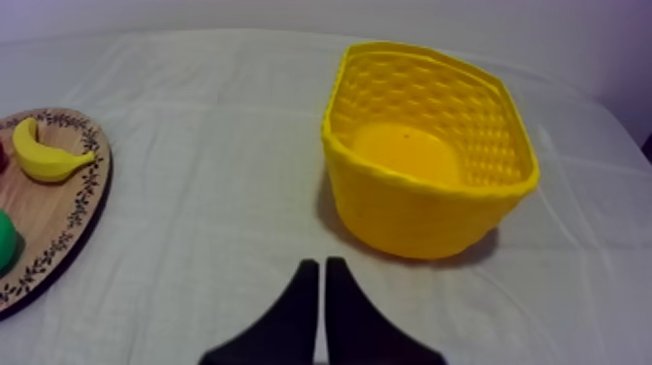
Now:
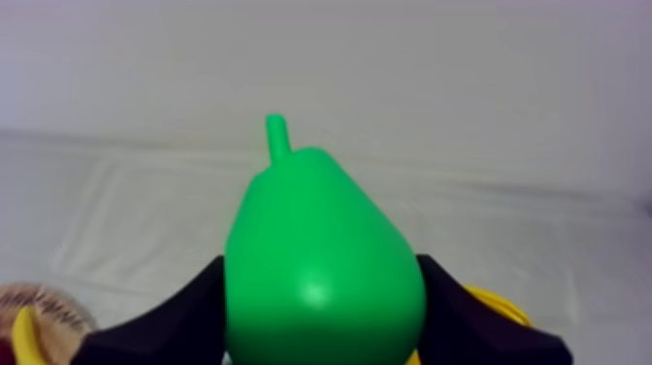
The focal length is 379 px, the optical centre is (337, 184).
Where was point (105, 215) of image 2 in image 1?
[115, 68]
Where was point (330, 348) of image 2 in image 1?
out of view
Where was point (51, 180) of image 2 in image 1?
[66, 56]
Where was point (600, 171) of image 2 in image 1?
[543, 53]
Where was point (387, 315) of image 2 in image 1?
out of view
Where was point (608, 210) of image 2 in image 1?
[561, 90]
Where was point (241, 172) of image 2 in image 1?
[236, 40]
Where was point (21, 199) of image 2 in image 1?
[35, 70]
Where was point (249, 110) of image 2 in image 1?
out of view
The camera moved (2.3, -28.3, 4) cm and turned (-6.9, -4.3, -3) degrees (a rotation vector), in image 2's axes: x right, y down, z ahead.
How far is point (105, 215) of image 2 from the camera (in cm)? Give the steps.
In image 1: (115, 68)
Lens distortion: too large to triangulate
Depth by eye ≈ 42.3 cm
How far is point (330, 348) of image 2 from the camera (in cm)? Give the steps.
In image 1: out of view, so can't triangulate
Depth by eye ≈ 8.9 cm
